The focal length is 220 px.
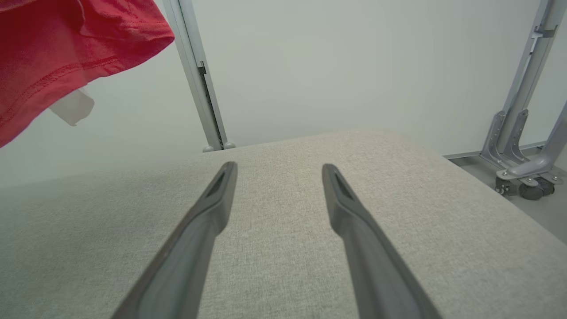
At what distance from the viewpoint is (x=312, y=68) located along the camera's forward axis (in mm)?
611

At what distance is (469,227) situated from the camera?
0.684 ft

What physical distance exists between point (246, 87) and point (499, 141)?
2.860 ft

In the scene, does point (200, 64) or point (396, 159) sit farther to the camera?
point (200, 64)

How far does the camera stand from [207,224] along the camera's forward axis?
0.072 m

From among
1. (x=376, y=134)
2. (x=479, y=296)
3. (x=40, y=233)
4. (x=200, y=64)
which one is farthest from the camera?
(x=200, y=64)

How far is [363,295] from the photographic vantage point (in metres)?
0.061

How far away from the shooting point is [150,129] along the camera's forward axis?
65.4 cm

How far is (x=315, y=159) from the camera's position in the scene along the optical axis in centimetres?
34.0

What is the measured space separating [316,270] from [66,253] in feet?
0.890

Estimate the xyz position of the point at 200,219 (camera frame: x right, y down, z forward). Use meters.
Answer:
(-0.027, 0.021, 0.072)

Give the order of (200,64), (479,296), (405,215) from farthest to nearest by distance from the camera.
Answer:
1. (200,64)
2. (405,215)
3. (479,296)

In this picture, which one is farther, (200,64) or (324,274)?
(200,64)

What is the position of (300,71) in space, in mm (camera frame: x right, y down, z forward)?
(53, -246, 613)

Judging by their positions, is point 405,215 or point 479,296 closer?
point 479,296

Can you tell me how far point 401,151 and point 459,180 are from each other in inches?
3.55

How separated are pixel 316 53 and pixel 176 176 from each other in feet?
1.576

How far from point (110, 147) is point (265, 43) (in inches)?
22.67

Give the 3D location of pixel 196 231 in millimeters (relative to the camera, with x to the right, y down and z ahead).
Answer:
(-27, 23, 68)

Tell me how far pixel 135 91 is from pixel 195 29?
0.800 ft

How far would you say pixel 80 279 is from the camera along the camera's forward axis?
0.653 feet

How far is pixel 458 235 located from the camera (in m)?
0.202

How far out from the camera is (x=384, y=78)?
0.639m
